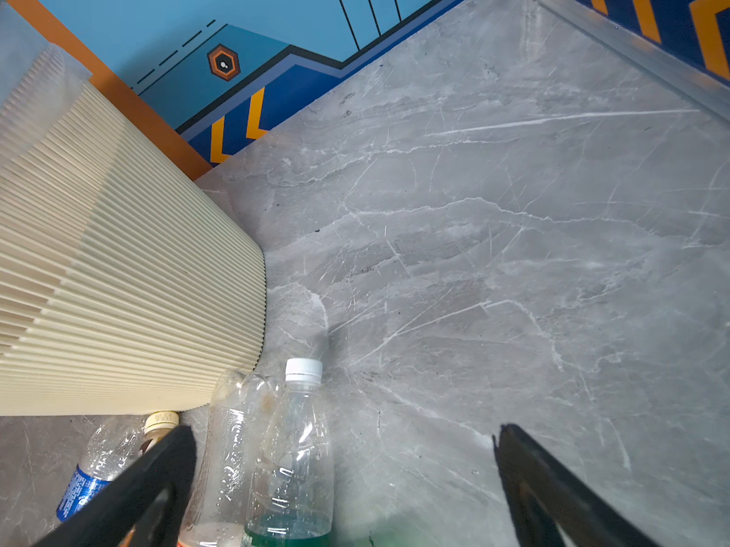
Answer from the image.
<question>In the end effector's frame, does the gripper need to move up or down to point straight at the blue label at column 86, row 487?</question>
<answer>down</answer>
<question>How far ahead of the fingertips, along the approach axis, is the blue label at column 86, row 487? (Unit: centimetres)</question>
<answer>approx. 11.8 centimetres</answer>
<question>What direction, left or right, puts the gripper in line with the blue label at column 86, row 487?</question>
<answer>left</answer>
